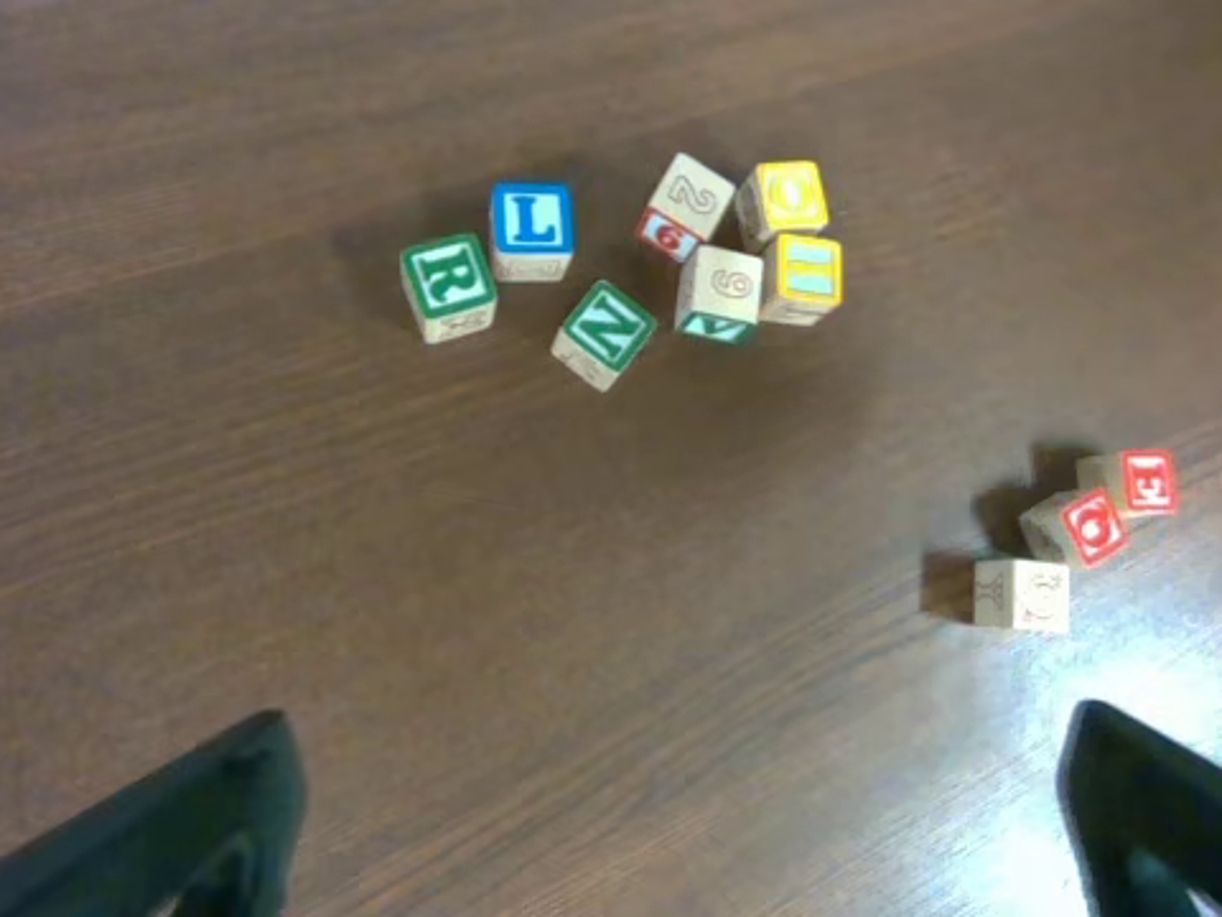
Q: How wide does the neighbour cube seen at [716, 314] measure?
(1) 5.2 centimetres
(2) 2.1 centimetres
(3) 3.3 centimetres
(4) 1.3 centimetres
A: 3
